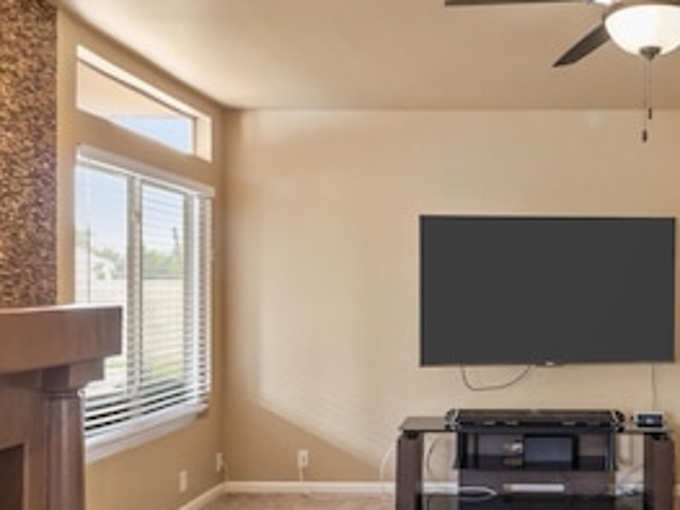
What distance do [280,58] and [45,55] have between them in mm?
1079

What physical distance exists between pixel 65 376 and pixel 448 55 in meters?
2.28

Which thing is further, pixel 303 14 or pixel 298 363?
pixel 298 363

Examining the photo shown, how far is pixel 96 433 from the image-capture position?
152 inches

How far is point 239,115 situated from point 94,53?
1403mm

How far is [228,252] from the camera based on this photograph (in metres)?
5.26

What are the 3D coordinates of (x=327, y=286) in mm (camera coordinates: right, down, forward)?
(-49, 218, 5100)

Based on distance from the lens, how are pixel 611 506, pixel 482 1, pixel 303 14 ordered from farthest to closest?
pixel 611 506 → pixel 303 14 → pixel 482 1

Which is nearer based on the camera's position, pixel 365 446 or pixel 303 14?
pixel 303 14

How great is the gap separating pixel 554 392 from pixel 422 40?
242 centimetres

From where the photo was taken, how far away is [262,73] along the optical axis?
4420 mm

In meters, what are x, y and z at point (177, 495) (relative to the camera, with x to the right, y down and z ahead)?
(-0.90, 1.42, 4.58)

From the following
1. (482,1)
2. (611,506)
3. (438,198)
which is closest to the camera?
(482,1)

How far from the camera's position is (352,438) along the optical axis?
197 inches

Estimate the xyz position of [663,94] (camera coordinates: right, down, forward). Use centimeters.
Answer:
(195, -98, 425)

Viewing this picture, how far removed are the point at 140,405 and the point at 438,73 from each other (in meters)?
2.41

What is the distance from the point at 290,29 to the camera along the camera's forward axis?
3661mm

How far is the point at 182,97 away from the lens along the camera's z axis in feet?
15.8

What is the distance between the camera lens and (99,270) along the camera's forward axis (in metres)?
4.01

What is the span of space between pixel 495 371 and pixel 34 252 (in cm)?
274

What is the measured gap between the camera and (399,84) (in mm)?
4440

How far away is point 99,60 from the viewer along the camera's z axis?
4044mm

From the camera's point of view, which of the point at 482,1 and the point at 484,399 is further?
the point at 484,399
